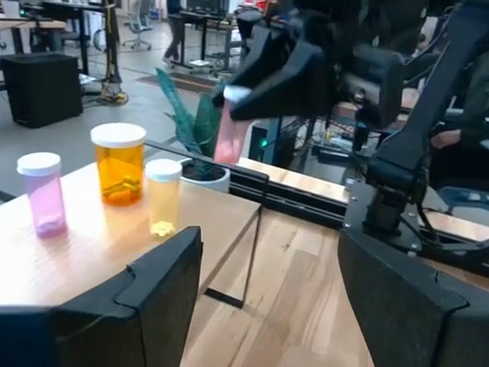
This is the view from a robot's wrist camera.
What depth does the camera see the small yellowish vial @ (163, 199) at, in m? 0.262 m.
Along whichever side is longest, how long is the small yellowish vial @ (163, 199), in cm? 6.5 cm.
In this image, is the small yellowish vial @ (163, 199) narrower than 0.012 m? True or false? False.
